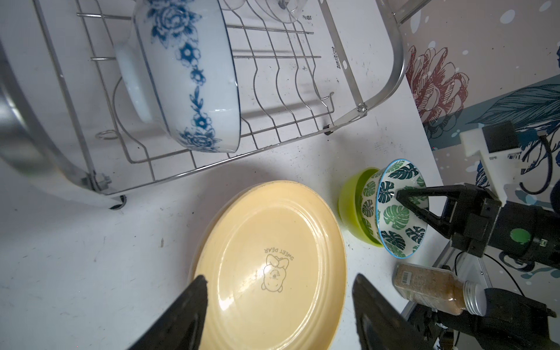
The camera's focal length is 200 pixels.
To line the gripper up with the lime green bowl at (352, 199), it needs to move eleven centimetres to the right.
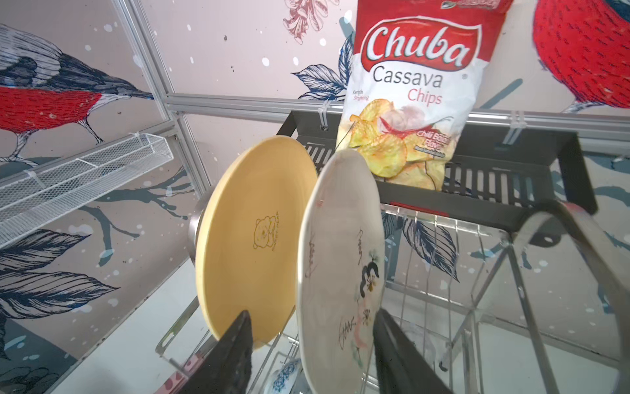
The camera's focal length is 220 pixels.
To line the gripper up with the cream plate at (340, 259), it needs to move three centimetres to the right.
